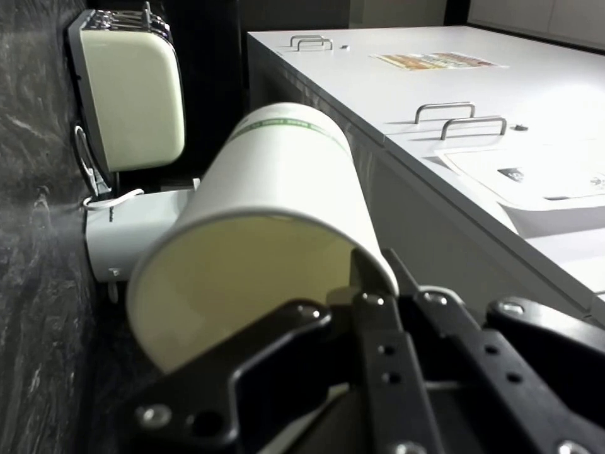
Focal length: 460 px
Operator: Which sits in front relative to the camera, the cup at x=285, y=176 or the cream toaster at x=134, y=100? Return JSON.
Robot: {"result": "cup"}
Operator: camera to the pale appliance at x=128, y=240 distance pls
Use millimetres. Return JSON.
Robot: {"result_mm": 735}
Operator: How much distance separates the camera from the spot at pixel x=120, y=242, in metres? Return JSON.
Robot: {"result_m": 0.732}
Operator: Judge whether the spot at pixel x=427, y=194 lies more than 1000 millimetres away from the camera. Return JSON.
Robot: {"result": false}
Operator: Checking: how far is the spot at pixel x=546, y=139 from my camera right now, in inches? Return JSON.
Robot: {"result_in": 27.3}
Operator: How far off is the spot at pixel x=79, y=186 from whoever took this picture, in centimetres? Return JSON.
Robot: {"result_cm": 72.0}
